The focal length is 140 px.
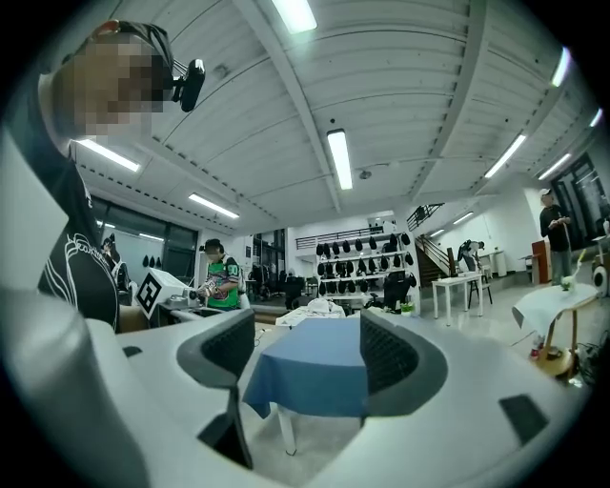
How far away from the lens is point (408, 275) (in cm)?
232.9

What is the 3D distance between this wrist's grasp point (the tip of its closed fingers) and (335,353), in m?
0.588

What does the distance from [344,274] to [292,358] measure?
101.62 inches

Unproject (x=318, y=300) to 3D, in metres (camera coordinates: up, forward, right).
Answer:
(-0.773, 1.764, 0.190)

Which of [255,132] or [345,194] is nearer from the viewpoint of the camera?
[255,132]

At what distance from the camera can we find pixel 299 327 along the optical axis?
0.861 metres

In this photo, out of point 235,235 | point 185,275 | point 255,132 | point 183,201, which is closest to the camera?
point 255,132

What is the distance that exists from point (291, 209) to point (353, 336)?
3412mm

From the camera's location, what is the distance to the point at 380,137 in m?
1.651

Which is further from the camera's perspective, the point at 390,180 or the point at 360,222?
the point at 360,222

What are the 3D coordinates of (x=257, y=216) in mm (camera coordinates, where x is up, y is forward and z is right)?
(689, 3974, -1325)

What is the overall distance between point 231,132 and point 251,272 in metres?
4.630

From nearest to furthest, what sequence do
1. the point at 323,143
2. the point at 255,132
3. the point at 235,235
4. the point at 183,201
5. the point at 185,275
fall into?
the point at 255,132, the point at 323,143, the point at 183,201, the point at 185,275, the point at 235,235

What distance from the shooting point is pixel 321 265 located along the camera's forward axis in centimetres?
307.4

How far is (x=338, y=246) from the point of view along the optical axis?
9.872ft

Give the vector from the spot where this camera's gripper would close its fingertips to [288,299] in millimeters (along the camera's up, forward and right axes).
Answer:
(-1354, 3162, -368)

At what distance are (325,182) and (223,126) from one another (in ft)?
6.464

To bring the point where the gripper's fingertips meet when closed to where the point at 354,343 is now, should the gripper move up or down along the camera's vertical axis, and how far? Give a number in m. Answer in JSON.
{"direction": "down", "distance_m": 0.427}

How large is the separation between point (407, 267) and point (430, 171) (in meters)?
1.925

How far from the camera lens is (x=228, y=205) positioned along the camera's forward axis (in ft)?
10.446

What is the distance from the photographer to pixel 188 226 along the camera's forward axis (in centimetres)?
345.5

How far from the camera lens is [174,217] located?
3.005 meters

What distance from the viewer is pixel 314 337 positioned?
2.225 feet

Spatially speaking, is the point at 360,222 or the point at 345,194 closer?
the point at 345,194

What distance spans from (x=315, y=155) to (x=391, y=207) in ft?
8.009

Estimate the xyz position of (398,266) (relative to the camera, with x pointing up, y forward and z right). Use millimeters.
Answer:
(-502, 2496, 1860)

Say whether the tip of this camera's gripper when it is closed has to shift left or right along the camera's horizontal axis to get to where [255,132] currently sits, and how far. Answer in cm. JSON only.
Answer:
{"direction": "left", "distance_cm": 60.4}
